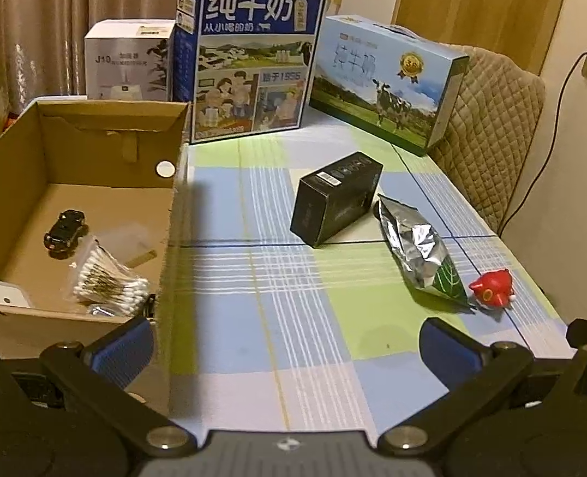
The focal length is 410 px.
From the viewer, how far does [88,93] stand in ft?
1.819

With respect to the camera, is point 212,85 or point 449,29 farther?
point 449,29

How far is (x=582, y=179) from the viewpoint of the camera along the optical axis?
85.5 cm

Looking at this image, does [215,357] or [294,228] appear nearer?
[215,357]

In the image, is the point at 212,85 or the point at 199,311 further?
the point at 212,85

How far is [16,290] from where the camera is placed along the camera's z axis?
327 millimetres

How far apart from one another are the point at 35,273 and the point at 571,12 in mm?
1282

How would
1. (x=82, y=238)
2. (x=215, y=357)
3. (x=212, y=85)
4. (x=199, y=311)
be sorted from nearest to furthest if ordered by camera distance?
1. (x=215, y=357)
2. (x=199, y=311)
3. (x=82, y=238)
4. (x=212, y=85)

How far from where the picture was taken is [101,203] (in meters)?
0.496

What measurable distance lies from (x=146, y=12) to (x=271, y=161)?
1.147m

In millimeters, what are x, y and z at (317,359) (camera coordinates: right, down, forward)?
(23, 115, 377)

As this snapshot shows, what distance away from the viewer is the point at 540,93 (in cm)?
92.5

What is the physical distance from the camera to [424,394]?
0.357 metres

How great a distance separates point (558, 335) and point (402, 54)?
21.13 inches

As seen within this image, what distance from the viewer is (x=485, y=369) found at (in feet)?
0.264

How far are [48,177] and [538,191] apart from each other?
117.0 cm

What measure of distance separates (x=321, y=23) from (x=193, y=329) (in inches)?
20.96

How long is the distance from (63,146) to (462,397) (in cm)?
54.8

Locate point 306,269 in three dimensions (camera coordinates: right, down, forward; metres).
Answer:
(0.015, 0.036, 0.472)

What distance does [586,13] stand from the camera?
728 mm

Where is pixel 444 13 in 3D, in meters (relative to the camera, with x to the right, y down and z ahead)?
(0.349, -0.511, 0.785)

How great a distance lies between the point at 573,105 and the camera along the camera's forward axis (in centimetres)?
84.9

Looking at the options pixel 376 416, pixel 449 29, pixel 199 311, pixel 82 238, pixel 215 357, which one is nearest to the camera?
pixel 376 416
